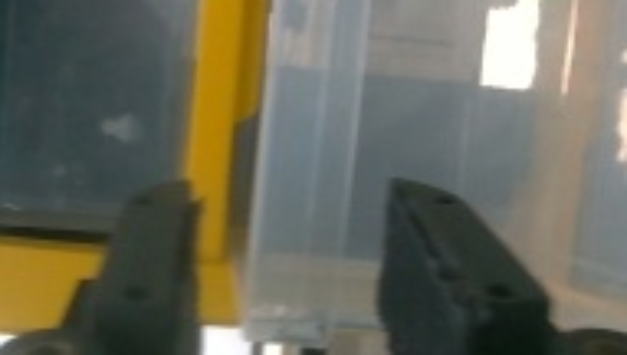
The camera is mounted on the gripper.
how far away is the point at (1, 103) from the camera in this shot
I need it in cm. 19.2 centimeters or so.
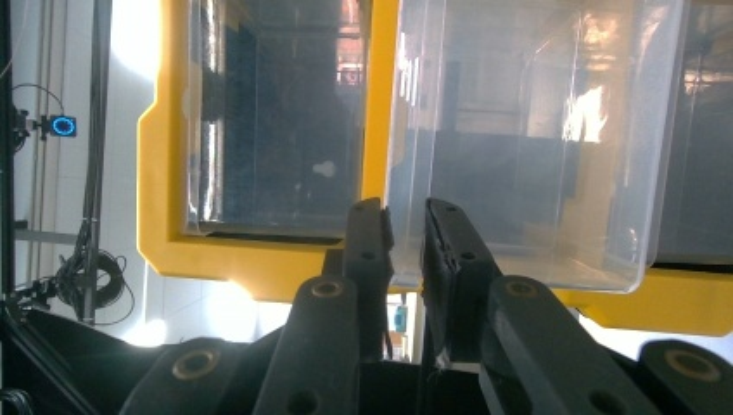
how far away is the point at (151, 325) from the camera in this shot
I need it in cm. 211.7 centimeters or so.
